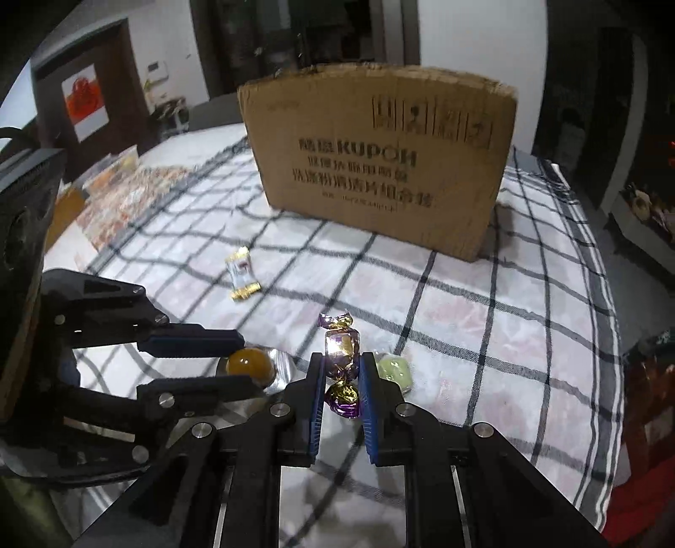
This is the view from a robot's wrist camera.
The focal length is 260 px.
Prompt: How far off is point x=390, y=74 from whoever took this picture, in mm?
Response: About 122 mm from the camera.

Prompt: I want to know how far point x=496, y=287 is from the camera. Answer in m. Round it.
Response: That's 0.20 m.

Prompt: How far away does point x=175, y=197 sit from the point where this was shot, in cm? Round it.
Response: 38 cm.

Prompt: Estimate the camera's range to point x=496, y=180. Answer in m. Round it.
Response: Looks like 0.15 m.

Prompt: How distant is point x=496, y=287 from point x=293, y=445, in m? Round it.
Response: I get 0.20 m.

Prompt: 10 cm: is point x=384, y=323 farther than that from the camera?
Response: Yes.

